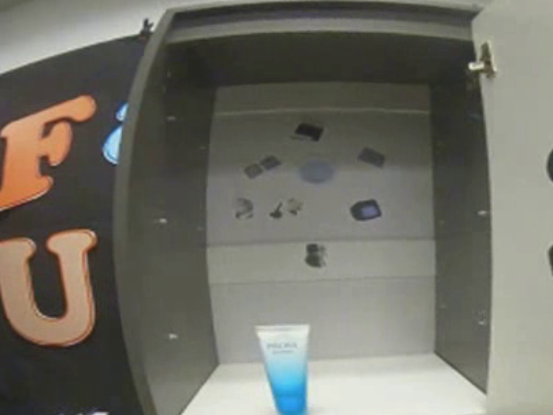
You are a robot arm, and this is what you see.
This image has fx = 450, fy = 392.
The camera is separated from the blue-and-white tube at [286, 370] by forty-two centimetres.
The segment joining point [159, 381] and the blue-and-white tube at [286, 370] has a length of fourteen centimetres.
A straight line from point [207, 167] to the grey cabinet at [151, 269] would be thirty centimetres long.
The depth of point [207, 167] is seventy-four centimetres.
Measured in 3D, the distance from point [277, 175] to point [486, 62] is thirty-nine centimetres.
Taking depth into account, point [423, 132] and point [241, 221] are thirty-four centimetres apart.
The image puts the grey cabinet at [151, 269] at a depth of forty-eight centimetres.
